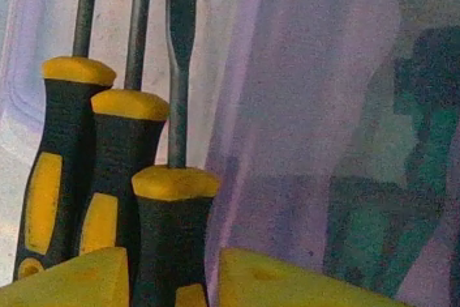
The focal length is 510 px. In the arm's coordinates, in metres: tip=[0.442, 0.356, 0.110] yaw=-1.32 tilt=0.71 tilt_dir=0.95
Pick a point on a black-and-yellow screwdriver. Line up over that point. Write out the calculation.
Black-and-yellow screwdriver: at (171, 288)
Where the gripper would land: (190, 264)
Error right in the picture ≈ -0.003 m
Error up in the picture ≈ -0.004 m
Picture right, in the arm's axes = (cos(yaw), sin(yaw)) = (cos(-1.32), sin(-1.32)) = (0.248, -0.969)
Picture up, in the arm's axes = (-sin(yaw), cos(yaw)) = (0.969, 0.248)
Move = error right × picture right + error up × picture up = -0.003 × (0.248, -0.969) + (-0.004) × (0.969, 0.248) = (-0.005, 0.002) m
Goal = tip + move = (0.442, 0.356) + (-0.005, 0.002) = (0.437, 0.358) m
Length of the move = √((-0.005)² + 0.002²) = 0.005 m
Lined up before moving (within 0.02 m)? 0.005 < 0.02, so yes
